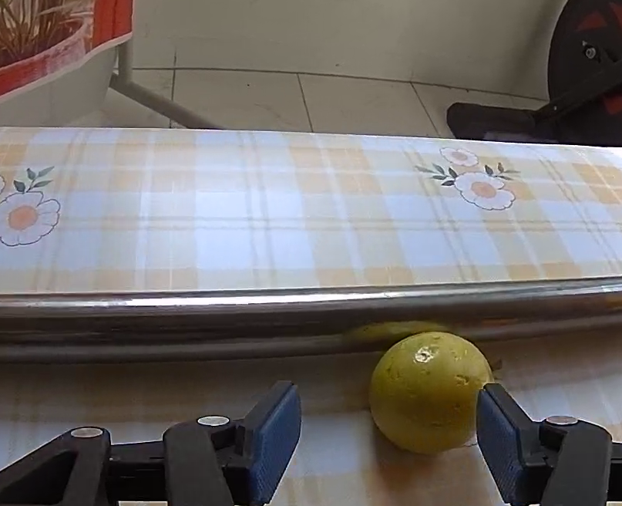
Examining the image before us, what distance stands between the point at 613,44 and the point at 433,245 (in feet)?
3.301

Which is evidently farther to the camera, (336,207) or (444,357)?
(336,207)

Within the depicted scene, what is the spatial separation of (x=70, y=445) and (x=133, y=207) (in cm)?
20.8

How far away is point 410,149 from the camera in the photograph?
0.363m

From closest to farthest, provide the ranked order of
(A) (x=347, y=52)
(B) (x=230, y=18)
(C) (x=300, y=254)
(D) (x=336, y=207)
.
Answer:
(C) (x=300, y=254) < (D) (x=336, y=207) < (B) (x=230, y=18) < (A) (x=347, y=52)

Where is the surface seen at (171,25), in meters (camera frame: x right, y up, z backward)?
(-0.318, 0.497, -1.179)

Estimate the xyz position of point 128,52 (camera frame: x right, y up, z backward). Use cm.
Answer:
(-36.2, 38.3, -103.5)

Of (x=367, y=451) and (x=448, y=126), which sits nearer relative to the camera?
(x=367, y=451)

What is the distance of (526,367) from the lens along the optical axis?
9.81 inches

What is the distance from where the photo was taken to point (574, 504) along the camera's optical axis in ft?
0.220

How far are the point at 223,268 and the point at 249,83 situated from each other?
43.10 inches

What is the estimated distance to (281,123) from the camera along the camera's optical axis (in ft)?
3.958

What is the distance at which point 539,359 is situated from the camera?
253 millimetres

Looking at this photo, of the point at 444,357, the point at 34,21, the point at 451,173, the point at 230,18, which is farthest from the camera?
the point at 230,18

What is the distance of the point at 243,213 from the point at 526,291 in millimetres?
143

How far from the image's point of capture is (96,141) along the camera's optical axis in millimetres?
320

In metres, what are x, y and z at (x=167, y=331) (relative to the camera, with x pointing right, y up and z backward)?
(-0.054, -0.029, -0.210)

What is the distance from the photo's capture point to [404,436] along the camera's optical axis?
7.85 inches

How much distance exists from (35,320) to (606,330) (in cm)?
26.7

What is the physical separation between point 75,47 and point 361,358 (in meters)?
0.864

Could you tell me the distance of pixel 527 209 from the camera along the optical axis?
0.335 meters

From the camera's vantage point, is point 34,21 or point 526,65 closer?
point 34,21

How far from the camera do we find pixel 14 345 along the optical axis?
0.198m
